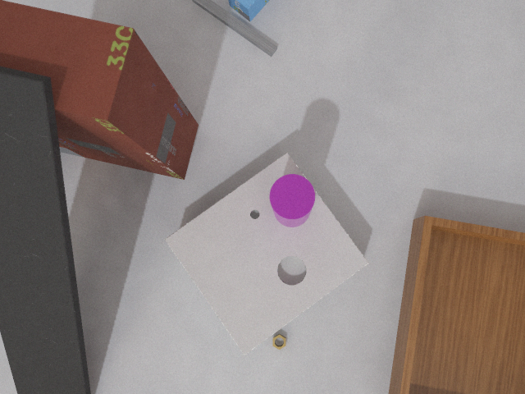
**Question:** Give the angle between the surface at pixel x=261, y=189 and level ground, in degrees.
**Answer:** about 0 degrees

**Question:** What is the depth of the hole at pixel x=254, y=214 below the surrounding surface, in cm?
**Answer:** about 0.7 centimetres

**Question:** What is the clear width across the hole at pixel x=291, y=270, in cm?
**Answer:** about 2.0 centimetres

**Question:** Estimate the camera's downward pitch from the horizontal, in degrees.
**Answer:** about 82 degrees

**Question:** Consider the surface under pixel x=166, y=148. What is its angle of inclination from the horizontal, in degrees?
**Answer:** about 90 degrees

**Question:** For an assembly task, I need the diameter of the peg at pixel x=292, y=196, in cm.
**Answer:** about 2.6 centimetres

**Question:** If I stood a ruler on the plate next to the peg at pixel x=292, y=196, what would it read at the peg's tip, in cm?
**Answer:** about 6.6 centimetres

